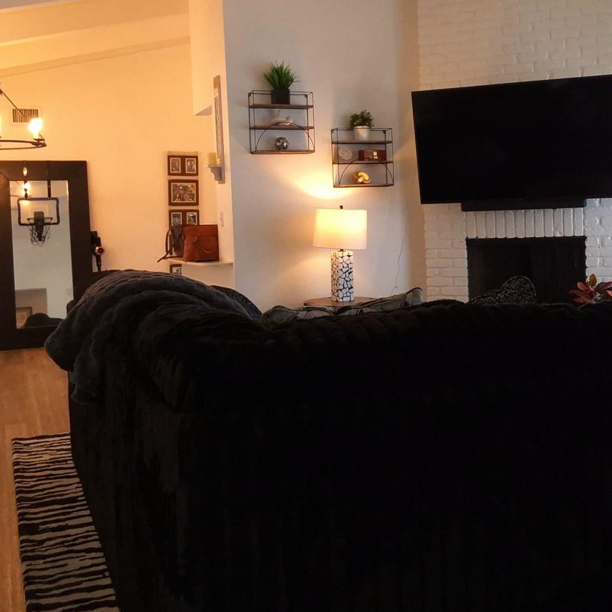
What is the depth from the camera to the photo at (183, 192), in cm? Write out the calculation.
Edges: (168, 192), (198, 192)
Physical size parallel to the image plane ≈ 30.9 cm
Size in pixels = 198 - 168 = 30 px
Focal length ≈ 850 px
Depth = focal length × physical size / size in pixels = 850 × 30.9 / 30 = 875.5 cm
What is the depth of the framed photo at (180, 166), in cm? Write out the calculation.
Edges: (167, 165), (198, 165)
Physical size parallel to the image plane ≈ 33.7 cm
Size in pixels = 198 - 167 = 31 px
Depth = focal length × physical size / size in pixels = 850 × 33.7 / 31 = 924.0 cm
